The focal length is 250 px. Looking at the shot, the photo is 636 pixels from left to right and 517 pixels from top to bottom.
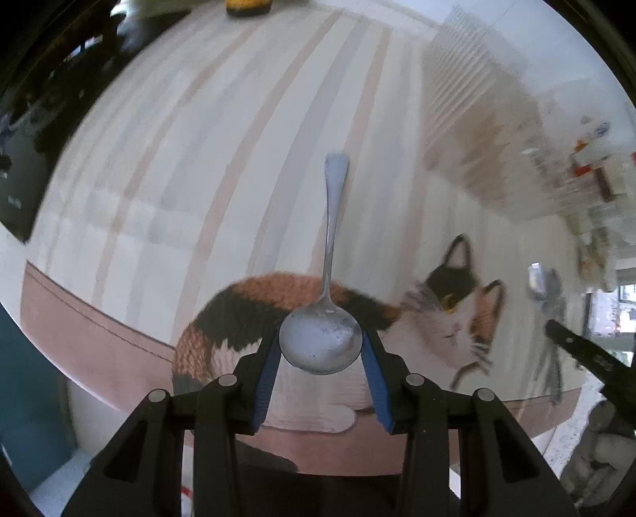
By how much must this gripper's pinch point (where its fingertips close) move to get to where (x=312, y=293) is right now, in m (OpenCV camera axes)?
(-0.005, -0.017, 0.032)

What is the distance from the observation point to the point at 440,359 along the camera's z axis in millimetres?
176

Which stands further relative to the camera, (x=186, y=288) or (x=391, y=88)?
(x=391, y=88)

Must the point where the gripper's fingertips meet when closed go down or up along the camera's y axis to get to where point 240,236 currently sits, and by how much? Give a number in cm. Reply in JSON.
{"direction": "up", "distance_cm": 5.6}

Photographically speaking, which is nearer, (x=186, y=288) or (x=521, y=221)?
(x=186, y=288)

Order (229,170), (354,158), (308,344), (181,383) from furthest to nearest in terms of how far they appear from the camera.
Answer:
(354,158)
(229,170)
(181,383)
(308,344)

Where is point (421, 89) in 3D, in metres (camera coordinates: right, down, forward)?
(0.120, -0.211, 0.214)

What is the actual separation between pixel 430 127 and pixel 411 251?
143mm

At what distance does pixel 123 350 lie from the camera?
130mm

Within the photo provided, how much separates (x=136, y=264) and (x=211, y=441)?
0.488 feet

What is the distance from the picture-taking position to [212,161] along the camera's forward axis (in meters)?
0.161

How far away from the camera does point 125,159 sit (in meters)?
0.146

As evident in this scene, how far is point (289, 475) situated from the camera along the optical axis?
0.141 m

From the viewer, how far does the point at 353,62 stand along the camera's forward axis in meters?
0.201

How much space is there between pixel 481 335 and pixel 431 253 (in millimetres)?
96

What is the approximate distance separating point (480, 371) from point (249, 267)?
0.744 ft

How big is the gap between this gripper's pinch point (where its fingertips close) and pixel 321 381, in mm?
52

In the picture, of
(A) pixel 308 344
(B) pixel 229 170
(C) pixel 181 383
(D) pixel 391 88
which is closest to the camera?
(A) pixel 308 344

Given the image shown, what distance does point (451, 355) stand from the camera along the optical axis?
17.8 cm

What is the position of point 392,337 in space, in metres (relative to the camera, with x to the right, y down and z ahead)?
(0.053, 0.052, 0.170)

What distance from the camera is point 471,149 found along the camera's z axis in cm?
21.4

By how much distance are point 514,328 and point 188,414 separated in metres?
0.290

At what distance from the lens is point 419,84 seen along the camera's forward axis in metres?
0.215

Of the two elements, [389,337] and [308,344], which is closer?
[308,344]

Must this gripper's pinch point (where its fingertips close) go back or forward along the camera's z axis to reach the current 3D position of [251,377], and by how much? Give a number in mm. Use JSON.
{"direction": "back", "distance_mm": 53}

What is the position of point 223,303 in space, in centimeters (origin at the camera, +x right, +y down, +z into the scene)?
(-6.4, 2.4, 15.1)

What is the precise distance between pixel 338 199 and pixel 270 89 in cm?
12.9
